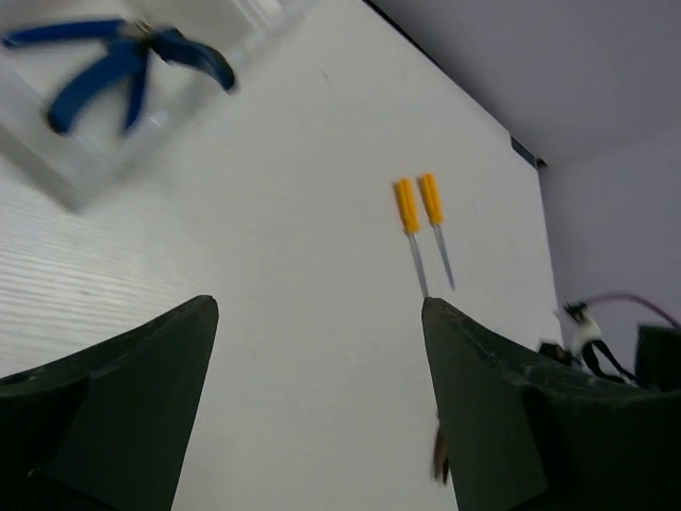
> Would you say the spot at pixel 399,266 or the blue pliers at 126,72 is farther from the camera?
the spot at pixel 399,266
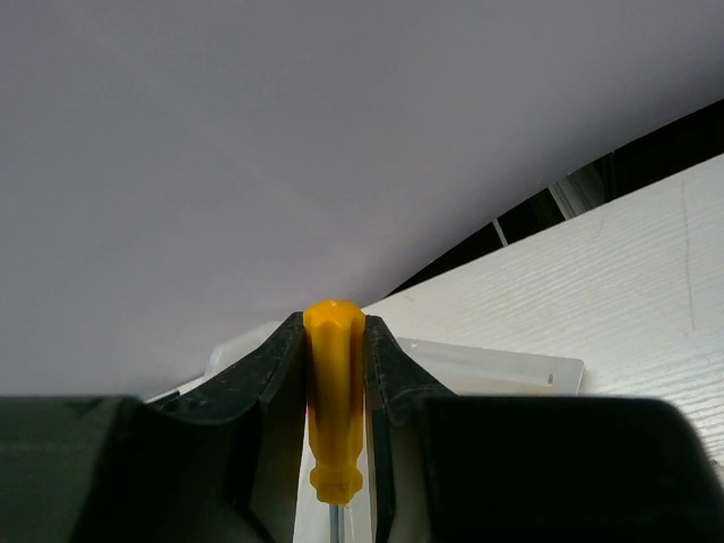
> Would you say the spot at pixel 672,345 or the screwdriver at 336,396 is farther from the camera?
the spot at pixel 672,345
